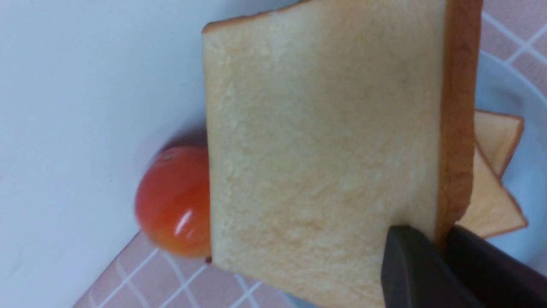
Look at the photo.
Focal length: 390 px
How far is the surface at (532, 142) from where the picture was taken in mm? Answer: Approximately 210 millimeters.
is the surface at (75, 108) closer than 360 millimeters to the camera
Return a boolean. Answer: true
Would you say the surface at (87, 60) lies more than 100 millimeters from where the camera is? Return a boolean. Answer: true
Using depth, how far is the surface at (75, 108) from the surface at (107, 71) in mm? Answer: 26 millimeters or so.
